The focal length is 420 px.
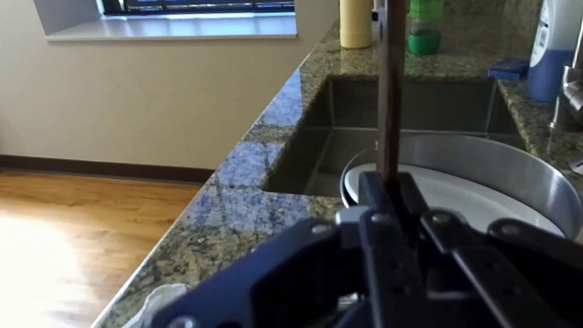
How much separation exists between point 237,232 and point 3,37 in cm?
237.8

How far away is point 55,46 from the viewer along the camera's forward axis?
7.219 feet

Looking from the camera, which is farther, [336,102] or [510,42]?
[510,42]

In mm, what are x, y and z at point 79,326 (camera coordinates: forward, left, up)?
(1629, 798, -610)

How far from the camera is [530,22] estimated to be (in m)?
1.188

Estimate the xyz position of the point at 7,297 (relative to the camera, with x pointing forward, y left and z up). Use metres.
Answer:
(1.796, 1.171, -0.550)

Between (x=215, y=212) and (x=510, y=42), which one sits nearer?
(x=215, y=212)

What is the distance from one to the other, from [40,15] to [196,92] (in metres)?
0.882

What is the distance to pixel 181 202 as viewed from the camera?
2311mm

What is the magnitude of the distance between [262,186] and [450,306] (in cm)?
54.8

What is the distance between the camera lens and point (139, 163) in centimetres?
247.6

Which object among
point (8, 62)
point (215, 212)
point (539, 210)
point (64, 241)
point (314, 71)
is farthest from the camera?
point (8, 62)

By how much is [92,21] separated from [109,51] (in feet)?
1.639

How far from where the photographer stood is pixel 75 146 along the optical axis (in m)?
2.536

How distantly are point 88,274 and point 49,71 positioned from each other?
1.144 metres

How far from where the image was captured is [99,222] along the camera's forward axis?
7.222 feet

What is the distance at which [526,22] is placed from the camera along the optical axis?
4.046 feet

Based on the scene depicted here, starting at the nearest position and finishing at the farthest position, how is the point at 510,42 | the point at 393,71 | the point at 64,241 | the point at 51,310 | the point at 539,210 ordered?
the point at 393,71, the point at 539,210, the point at 510,42, the point at 51,310, the point at 64,241

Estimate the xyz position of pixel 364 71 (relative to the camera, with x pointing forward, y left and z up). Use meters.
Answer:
(1.084, -0.190, 0.242)

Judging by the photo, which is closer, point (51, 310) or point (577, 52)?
point (577, 52)

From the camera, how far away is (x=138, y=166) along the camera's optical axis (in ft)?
8.157

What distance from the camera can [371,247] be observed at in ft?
0.346

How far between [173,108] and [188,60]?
0.984 feet
